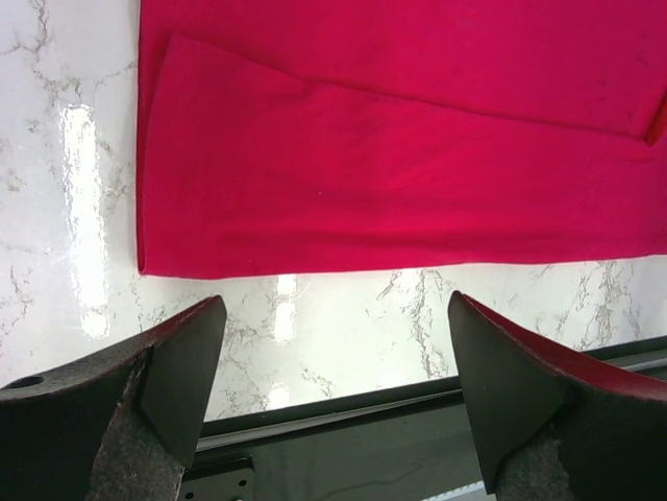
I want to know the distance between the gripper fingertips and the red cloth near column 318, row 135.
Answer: About 0.155 metres straight-line.
